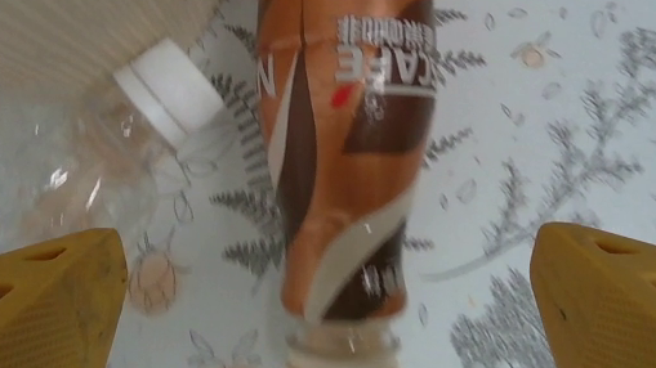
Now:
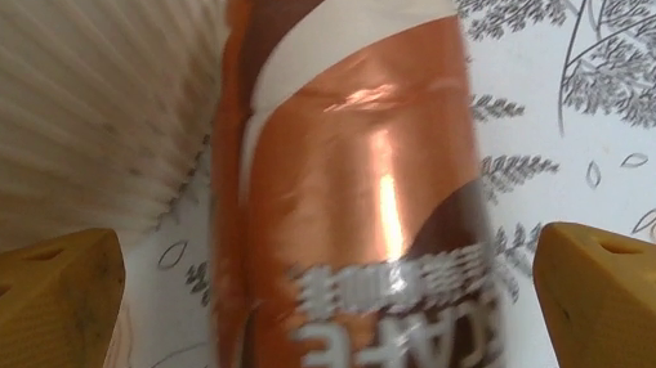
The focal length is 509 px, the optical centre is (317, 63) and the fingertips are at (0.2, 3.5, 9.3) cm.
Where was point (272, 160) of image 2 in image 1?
out of view
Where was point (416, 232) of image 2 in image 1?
[401, 8]
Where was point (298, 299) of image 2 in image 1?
[337, 30]
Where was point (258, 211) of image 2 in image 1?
out of view
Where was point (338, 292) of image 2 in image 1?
[359, 29]
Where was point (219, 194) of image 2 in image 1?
out of view
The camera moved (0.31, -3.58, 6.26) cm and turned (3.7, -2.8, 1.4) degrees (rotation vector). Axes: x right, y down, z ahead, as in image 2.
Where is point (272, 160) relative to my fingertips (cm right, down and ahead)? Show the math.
Same point in image 1: out of view, so can't triangulate
Estimated depth ≈ 8.4 cm
Right of the camera = (x - centre x) · depth / focal length = (272 - 317) · 8.4 / 509 = -0.7 cm
Down from the camera = (y - centre y) · depth / focal length = (160 - 63) · 8.4 / 509 = 1.6 cm
From the fingertips = (right, down, depth) - fingertips = (-0.7, 1.6, 8.4) - (0.2, 3.5, 9.3) = (-0.9, -1.9, -0.9) cm
Between the fingers? no
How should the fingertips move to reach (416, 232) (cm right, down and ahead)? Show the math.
Same point in image 1: (401, 8)
Lens distortion: small
With the camera's turn undone = (401, 8) rotated by (-3.7, 2.8, -1.4) degrees = (425, 38)
Parallax in y = 38 - 232 = -194 px
Pixels from centre = 38 - 63 = -25 px
Depth = (focal length · move down - pixels from centre · move ahead) / parallax = (509 · (-3.58) - (-25) · 6.26) / (-194) = (-1822.22 - (-156.5)) / (-194) = -1665.72 / (-194) = 8.6 cm
Right of the camera = (x - centre x) · depth / focal length = (416 - 317) · 8.6 / 509 = 1.7 cm
Down from the camera = (y - centre y) · depth / focal length = (232 - 63) · 8.6 / 509 = 2.9 cm
From the fingertips = (right, down, depth) - fingertips = (1.7, 2.9, 8.6) - (0.2, 3.5, 9.3) = (1.5, -0.6, -0.7) cm
Between the fingers? yes
